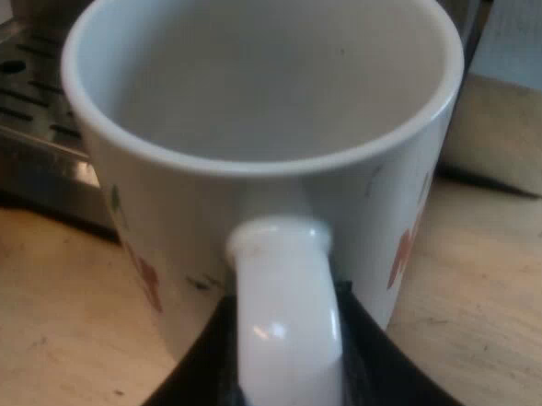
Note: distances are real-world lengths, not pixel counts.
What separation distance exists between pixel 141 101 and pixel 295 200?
68 mm

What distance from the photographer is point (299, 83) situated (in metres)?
0.164

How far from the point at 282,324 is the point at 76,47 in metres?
0.076

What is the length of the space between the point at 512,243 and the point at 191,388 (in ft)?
1.094

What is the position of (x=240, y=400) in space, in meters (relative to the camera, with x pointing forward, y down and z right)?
(0.074, 0.026, -0.004)

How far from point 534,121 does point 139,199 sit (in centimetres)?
30.5

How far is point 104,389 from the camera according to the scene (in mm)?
276

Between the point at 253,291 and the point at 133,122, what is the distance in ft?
0.247

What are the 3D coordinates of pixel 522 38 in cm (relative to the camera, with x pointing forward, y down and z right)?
(39.4, -11.4, 17.4)

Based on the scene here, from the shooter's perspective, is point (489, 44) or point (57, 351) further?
point (489, 44)

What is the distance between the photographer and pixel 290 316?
0.273 feet

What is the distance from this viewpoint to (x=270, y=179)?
0.093 metres

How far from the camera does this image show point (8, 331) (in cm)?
29.9

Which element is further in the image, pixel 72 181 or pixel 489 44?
pixel 489 44

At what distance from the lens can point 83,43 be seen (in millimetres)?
122

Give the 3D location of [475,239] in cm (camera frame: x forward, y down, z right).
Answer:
(36.0, 2.4, 13.1)

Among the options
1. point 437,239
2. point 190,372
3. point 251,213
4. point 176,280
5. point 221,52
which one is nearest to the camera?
point 190,372

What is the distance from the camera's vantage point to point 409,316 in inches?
12.40

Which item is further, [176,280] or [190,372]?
[176,280]

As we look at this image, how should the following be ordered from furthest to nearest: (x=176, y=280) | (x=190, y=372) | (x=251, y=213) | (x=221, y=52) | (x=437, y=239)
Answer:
(x=437, y=239)
(x=221, y=52)
(x=176, y=280)
(x=251, y=213)
(x=190, y=372)

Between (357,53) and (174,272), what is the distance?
0.079 metres

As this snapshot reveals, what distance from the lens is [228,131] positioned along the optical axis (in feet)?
0.558

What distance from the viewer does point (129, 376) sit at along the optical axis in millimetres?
283
